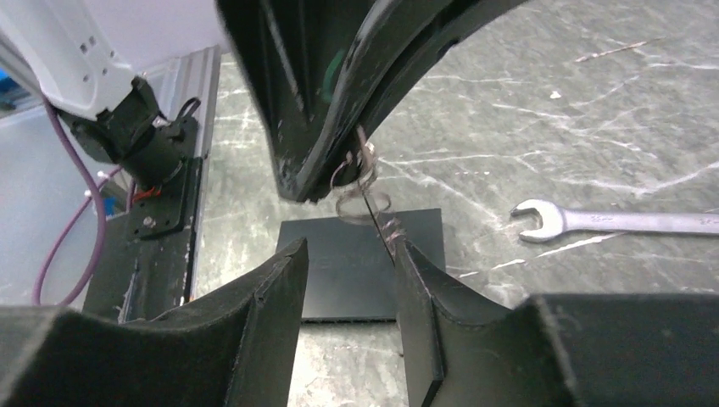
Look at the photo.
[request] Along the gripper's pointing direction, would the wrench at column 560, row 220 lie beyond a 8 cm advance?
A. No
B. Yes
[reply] B
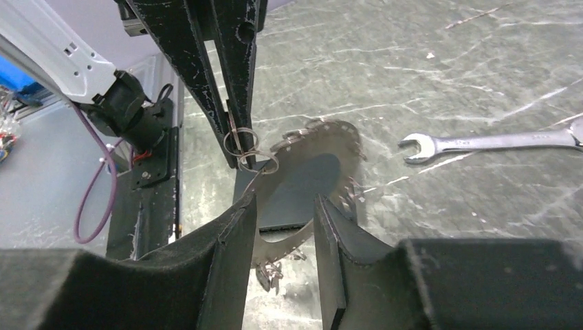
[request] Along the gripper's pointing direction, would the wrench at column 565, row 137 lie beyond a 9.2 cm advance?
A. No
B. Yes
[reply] B
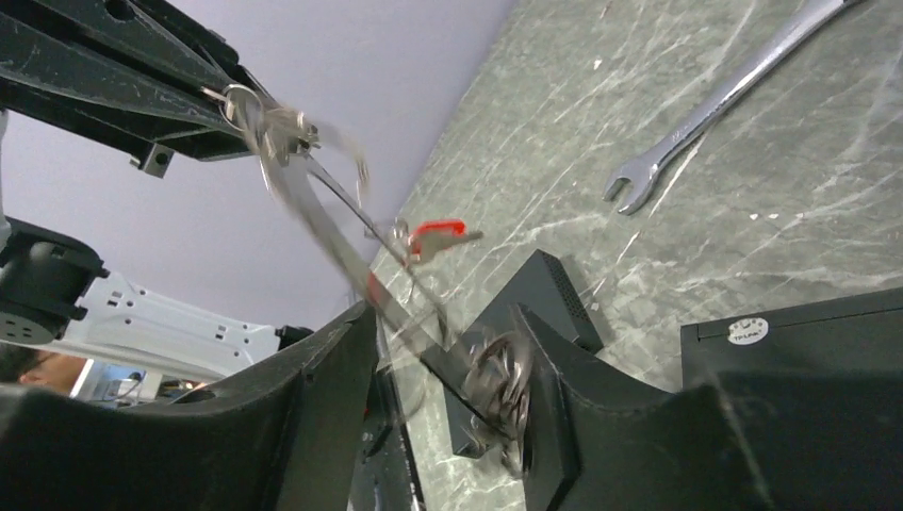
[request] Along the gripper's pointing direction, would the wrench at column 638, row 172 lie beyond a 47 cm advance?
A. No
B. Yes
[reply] A
